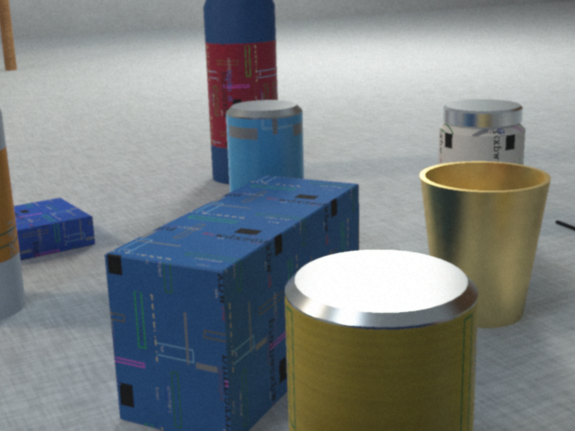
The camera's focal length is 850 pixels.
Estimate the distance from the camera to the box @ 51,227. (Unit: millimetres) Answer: 704
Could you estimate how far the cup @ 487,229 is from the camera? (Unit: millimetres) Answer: 516
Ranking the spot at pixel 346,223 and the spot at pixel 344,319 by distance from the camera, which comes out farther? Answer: spot at pixel 346,223
